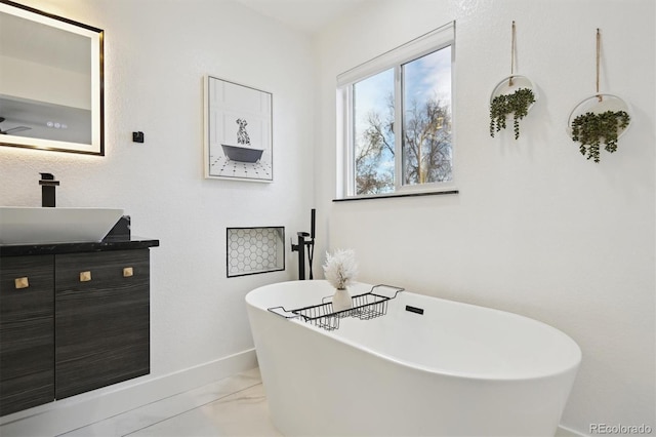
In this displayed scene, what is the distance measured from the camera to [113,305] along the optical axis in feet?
5.08

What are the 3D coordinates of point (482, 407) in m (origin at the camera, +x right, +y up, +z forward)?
(0.47, -0.58, 1.05)

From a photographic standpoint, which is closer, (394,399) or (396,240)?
(394,399)

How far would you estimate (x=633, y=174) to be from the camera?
4.86 ft

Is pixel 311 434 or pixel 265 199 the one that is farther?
pixel 265 199

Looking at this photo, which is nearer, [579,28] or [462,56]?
[579,28]

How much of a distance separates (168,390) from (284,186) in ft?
5.41

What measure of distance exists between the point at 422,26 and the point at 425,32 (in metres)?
0.05

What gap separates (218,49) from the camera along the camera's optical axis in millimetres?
2469

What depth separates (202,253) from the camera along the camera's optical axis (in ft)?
7.85

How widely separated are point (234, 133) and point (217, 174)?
33cm

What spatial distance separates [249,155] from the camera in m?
2.58

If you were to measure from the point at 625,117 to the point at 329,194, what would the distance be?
1.96 metres

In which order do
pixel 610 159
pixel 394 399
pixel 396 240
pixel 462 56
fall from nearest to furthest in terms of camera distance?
pixel 394 399 → pixel 610 159 → pixel 462 56 → pixel 396 240

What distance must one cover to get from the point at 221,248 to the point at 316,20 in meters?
1.99

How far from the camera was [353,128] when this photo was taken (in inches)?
116

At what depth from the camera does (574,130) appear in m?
1.58

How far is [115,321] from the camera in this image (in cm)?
155

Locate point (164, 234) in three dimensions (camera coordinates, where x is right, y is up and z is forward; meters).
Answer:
(-1.05, -0.10, 2.21)

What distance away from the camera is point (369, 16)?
102 inches

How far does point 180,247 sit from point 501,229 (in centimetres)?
197

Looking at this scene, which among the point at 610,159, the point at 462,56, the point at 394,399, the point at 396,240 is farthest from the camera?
the point at 396,240

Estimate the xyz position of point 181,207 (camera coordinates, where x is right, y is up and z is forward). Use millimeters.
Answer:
(-970, 71, 2291)
